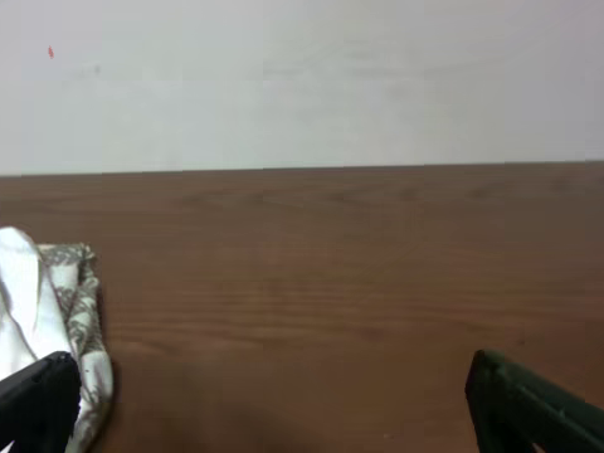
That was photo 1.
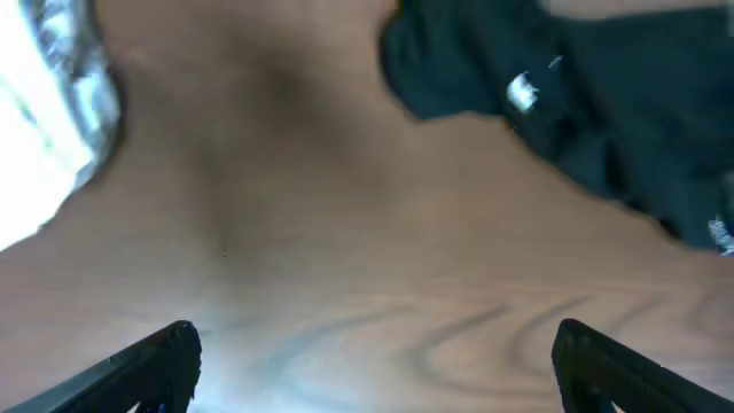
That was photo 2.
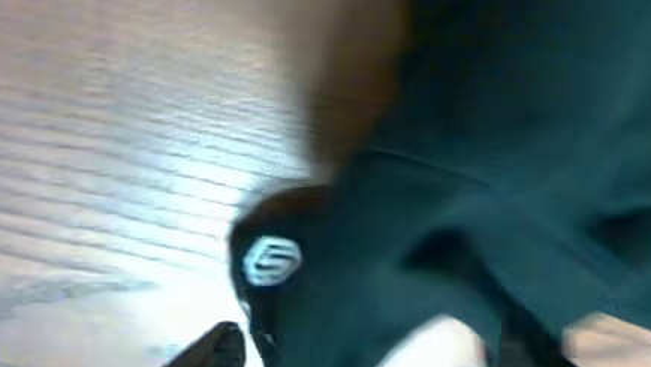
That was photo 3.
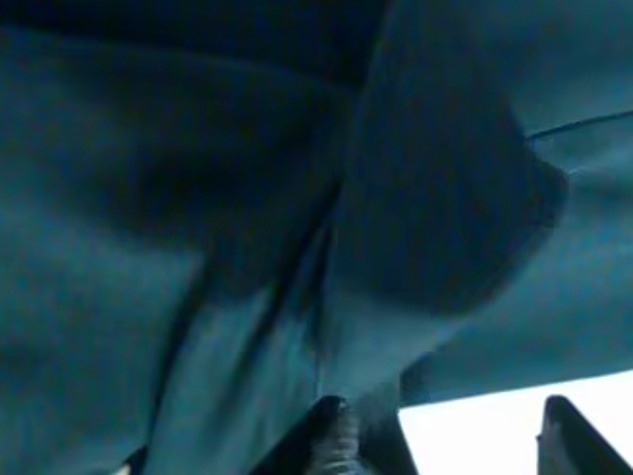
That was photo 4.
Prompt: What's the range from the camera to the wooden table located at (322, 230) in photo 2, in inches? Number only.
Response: 11.3

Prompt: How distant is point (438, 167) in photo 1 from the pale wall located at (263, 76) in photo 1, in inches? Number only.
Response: 12.1

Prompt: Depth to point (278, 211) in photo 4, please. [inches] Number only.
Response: 6.9

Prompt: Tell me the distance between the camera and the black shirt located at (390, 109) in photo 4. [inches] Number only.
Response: 6.2

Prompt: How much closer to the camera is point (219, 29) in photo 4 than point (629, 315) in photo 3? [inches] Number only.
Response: 1.9

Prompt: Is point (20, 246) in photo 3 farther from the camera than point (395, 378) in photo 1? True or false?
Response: False.

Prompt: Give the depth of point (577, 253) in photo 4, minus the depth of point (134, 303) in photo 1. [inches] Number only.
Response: -7.1

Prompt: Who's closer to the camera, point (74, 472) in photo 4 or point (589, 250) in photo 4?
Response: point (589, 250) in photo 4

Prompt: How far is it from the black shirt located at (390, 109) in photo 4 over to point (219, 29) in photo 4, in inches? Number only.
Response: 1.8

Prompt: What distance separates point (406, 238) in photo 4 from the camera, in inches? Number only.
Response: 6.4

